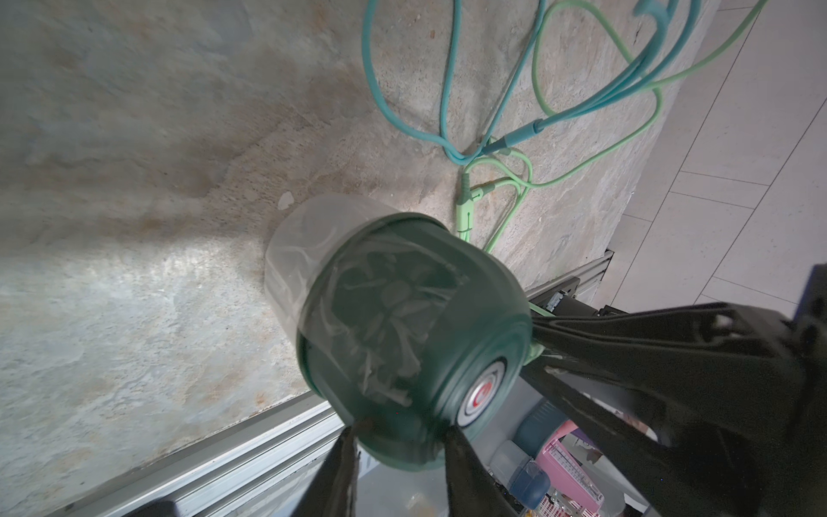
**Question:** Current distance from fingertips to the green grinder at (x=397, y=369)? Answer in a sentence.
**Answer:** The distance from the fingertips to the green grinder is 2.9 cm.

